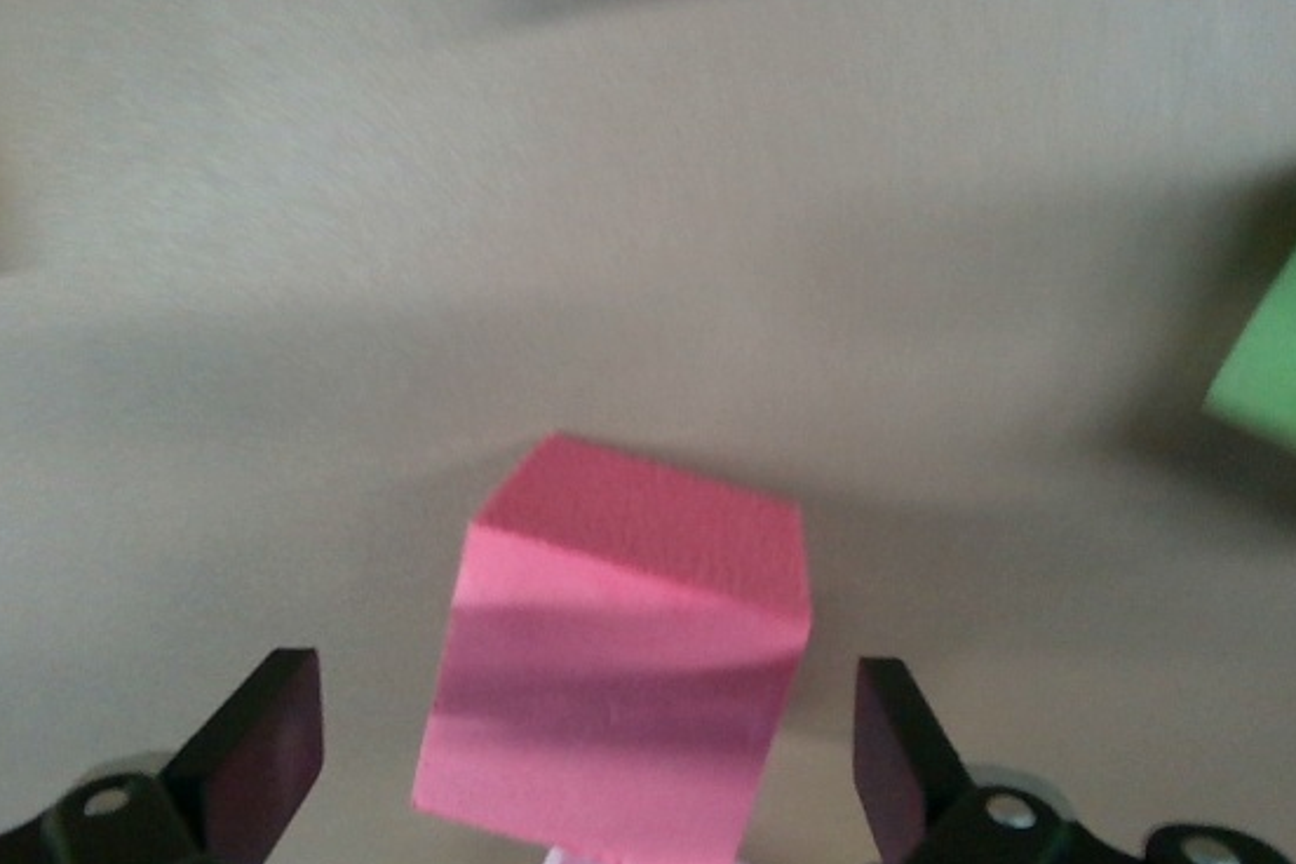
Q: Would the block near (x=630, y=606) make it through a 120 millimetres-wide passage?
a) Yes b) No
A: a
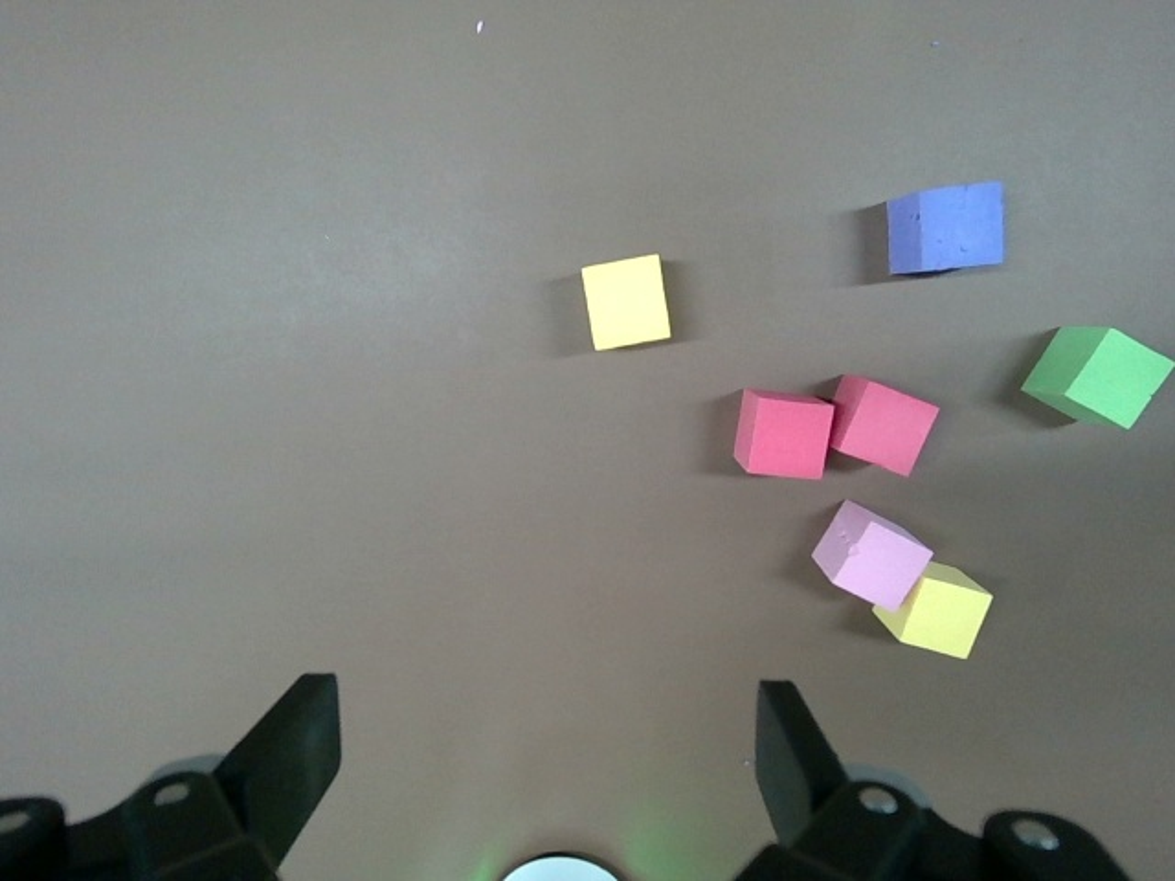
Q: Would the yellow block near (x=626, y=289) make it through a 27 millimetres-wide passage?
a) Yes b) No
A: b
